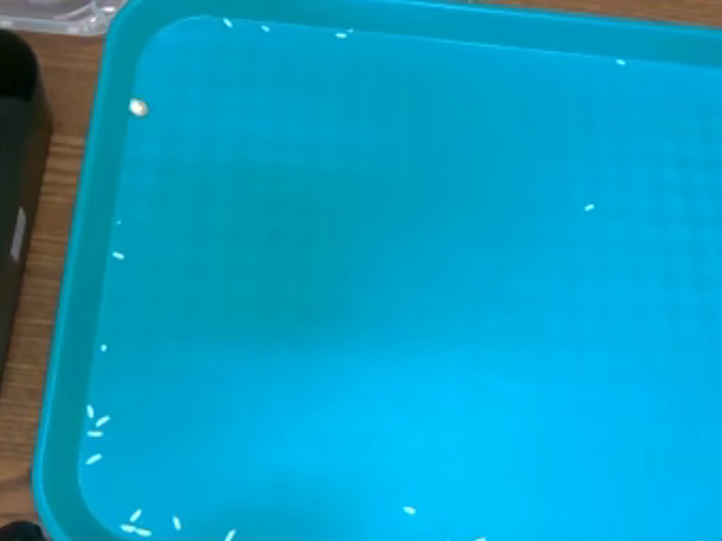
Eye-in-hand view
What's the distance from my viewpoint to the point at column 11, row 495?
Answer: about 29.3 cm
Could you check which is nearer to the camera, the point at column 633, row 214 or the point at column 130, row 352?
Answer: the point at column 130, row 352
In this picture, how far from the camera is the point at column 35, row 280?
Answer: about 32.8 cm
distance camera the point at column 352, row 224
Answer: about 34.9 cm
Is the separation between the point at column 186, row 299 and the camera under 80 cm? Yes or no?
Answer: yes
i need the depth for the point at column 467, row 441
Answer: about 31.5 cm
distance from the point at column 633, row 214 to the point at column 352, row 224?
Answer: about 15.0 cm
